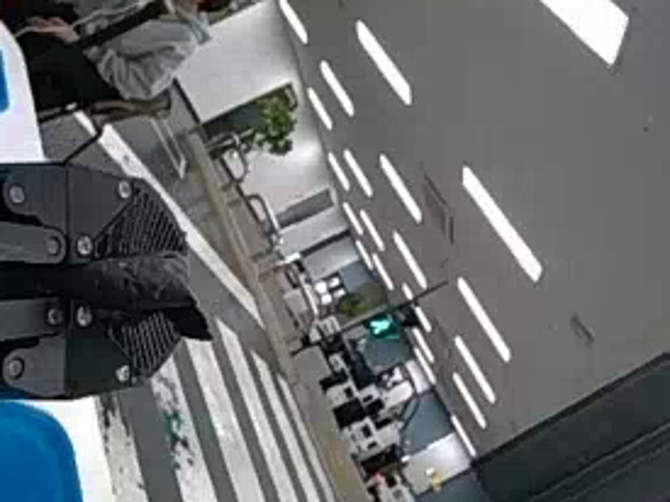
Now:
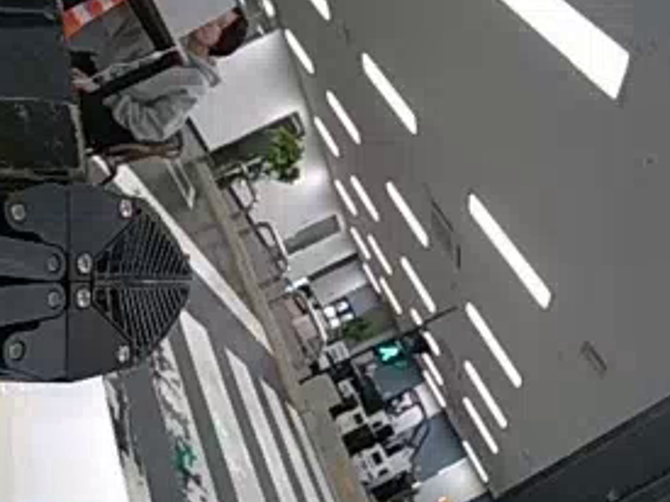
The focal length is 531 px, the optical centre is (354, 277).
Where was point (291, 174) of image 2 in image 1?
[283, 146]
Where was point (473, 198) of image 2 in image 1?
[468, 172]
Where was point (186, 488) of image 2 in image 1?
[173, 451]
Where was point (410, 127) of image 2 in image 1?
[404, 98]
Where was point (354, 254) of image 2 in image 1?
[346, 230]
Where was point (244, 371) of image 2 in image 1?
[235, 343]
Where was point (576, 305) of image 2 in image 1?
[567, 282]
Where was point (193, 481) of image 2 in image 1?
[181, 444]
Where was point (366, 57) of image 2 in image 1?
[361, 24]
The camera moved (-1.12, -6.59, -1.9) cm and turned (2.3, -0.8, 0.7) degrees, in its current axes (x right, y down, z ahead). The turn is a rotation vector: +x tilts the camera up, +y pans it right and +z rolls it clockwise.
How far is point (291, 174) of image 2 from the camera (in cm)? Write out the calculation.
In image 1: (283, 146)
Lens distortion: small
Without the rotation = (283, 146) rotated by (-2.3, 0.8, -0.7) degrees = (290, 169)
Shift in y = 169 − 174 = -5 px, too small to triangulate
Estimated depth ≈ 829.7 cm
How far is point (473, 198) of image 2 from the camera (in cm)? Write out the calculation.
In image 1: (468, 172)
Lens distortion: small
Without the rotation = (468, 172) rotated by (-2.3, 0.8, -0.7) degrees = (474, 192)
Shift in y = 192 − 198 = -6 px, too small to triangulate
Estimated depth ≈ 509.8 cm
